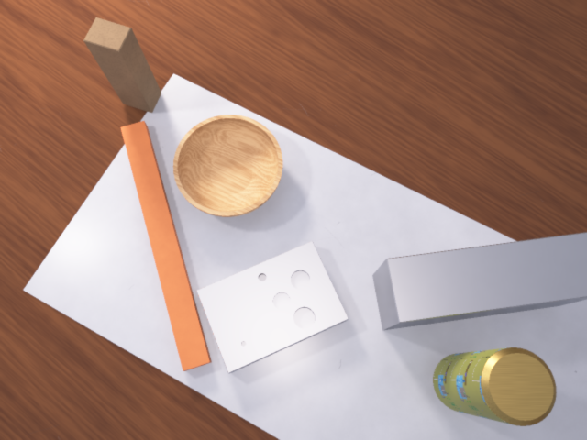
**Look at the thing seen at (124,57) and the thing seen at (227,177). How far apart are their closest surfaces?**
6 centimetres

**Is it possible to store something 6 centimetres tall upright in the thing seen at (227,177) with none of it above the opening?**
no

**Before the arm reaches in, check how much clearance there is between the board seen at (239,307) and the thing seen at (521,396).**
9 centimetres

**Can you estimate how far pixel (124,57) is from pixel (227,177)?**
15 centimetres

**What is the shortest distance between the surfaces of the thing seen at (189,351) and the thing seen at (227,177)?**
2 centimetres

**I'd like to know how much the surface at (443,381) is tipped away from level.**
90°

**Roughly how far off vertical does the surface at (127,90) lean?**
0°

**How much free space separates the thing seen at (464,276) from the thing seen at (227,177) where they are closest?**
13 centimetres

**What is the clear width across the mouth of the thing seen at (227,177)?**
10 centimetres

